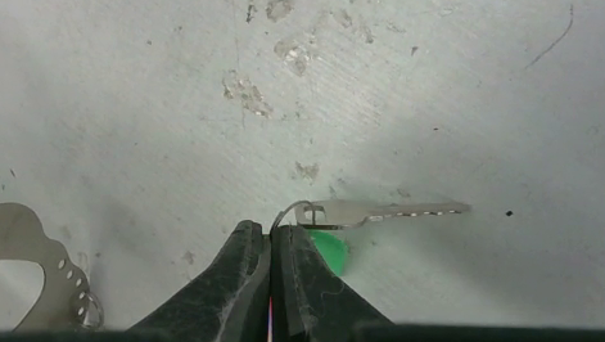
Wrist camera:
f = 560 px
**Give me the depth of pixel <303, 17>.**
18.1 centimetres

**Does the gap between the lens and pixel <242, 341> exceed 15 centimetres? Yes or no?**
No

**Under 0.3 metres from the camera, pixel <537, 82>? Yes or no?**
Yes

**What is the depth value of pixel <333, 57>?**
18.0 centimetres

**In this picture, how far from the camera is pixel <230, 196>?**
21.1 centimetres

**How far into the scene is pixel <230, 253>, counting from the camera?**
11.2 centimetres

